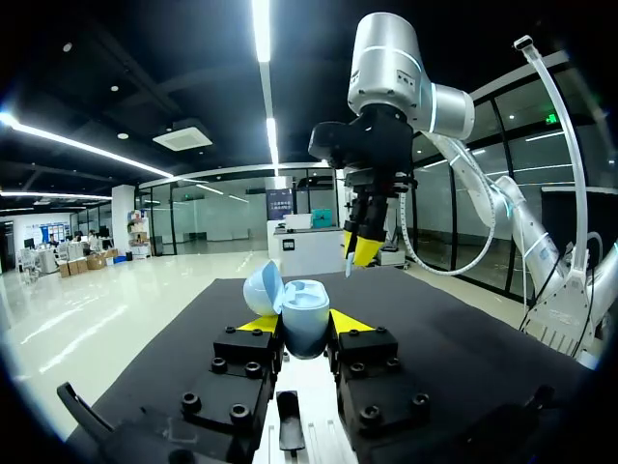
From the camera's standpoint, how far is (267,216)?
14.293 feet

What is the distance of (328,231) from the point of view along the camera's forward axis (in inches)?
107.60

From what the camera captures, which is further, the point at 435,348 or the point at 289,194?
the point at 289,194

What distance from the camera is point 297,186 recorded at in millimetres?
5056

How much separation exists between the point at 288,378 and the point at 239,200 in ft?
16.709

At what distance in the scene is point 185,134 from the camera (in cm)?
265.6

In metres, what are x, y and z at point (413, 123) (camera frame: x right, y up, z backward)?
(0.133, 0.146, -0.212)

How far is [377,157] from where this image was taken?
18.6 centimetres

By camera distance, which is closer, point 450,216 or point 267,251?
point 450,216

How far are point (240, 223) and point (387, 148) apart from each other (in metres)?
5.027

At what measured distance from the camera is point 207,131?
116.69 inches

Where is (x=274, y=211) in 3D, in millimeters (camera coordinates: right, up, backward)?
(-807, 524, -4359)

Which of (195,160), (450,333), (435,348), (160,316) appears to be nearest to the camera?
(435,348)

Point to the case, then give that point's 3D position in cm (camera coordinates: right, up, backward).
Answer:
(304, 311), at (-0.3, -3.7, -9.4)

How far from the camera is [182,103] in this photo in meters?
2.120

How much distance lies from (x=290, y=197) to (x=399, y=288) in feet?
13.270

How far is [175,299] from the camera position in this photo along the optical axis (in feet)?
6.529

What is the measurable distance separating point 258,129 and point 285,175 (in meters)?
1.825
